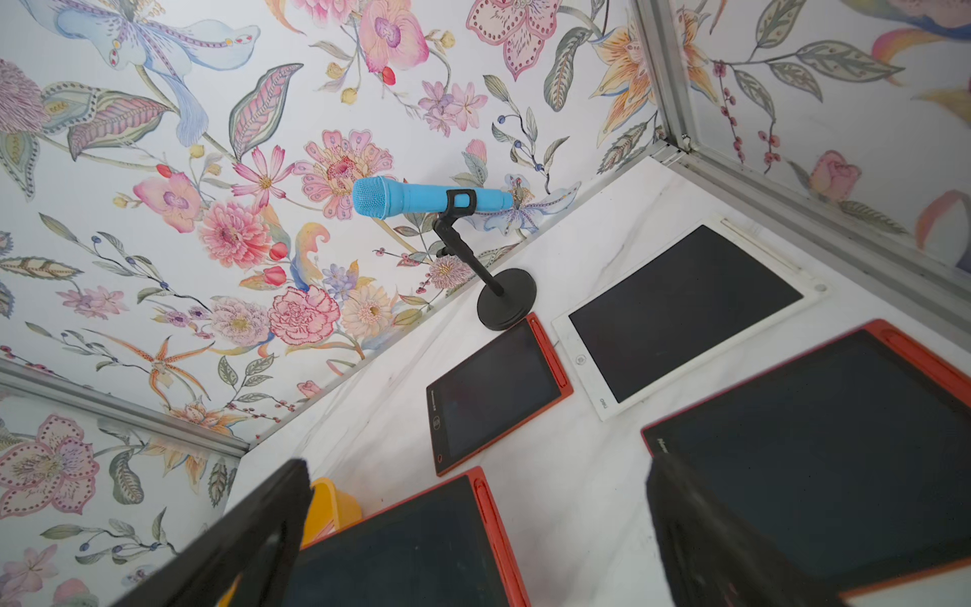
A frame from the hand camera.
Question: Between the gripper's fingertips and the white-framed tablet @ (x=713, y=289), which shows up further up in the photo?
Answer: the white-framed tablet @ (x=713, y=289)

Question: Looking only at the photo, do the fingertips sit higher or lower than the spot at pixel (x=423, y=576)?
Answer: higher

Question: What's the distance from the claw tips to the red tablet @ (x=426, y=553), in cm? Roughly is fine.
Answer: around 27 cm

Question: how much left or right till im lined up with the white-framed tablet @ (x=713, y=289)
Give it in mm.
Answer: right 274 mm

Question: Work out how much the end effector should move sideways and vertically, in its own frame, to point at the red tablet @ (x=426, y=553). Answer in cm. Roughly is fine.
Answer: left 4 cm and down 24 cm

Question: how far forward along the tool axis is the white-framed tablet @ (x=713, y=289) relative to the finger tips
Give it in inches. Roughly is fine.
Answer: around 12 in

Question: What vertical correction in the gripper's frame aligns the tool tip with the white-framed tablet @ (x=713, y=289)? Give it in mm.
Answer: down 86 mm

